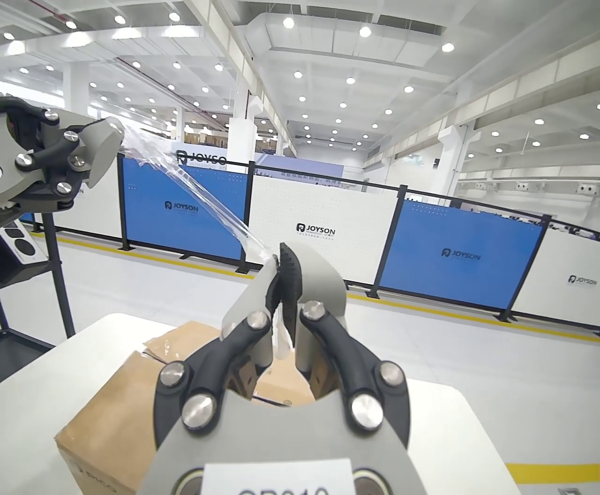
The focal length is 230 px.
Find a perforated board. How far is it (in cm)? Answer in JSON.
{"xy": [282, 206], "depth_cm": 236.8}
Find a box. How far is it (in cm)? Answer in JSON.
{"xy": [107, 447], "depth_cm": 20.9}
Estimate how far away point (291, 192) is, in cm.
231.4
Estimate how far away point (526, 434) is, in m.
1.04
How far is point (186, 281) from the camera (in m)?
2.10
